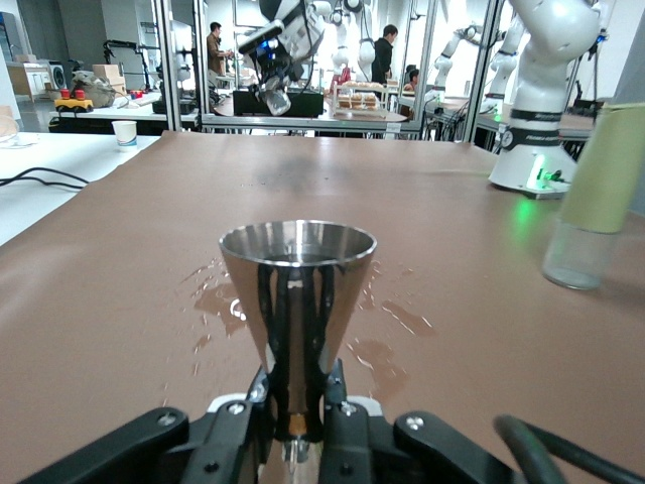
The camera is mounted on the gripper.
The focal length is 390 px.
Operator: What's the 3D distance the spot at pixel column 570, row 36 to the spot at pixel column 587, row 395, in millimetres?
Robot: 684 mm.
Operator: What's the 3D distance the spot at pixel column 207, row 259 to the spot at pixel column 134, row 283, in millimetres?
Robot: 101 mm.
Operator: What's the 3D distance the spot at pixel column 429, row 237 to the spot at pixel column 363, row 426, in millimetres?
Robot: 581 mm.
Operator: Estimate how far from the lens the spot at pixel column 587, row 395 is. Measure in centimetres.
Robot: 34.8 cm.
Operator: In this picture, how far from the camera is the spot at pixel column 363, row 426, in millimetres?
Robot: 111 mm.
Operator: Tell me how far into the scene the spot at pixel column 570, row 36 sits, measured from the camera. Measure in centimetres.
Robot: 72.4 cm.
